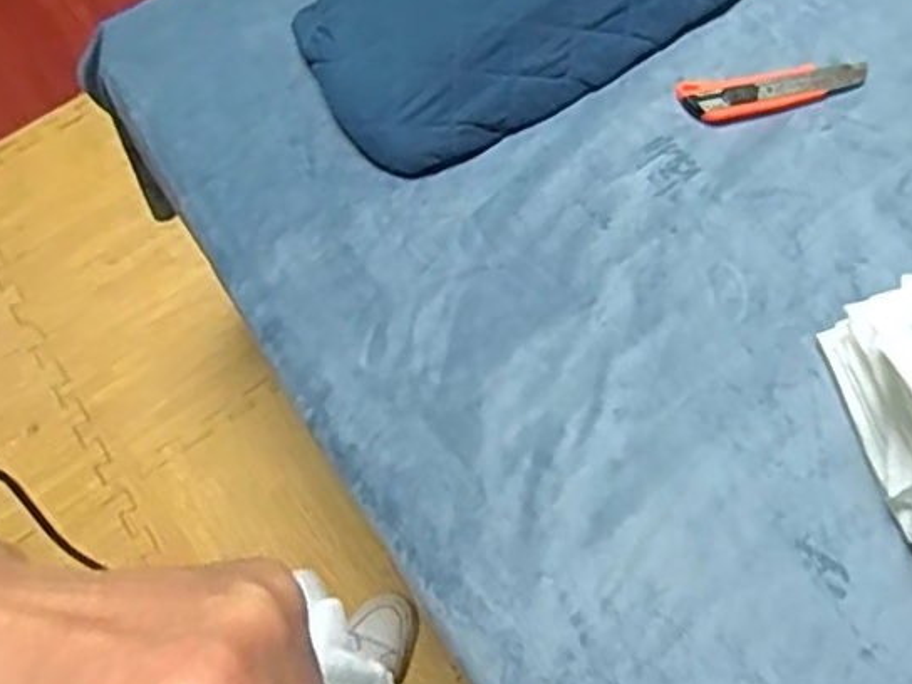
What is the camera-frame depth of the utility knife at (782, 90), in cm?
81.4
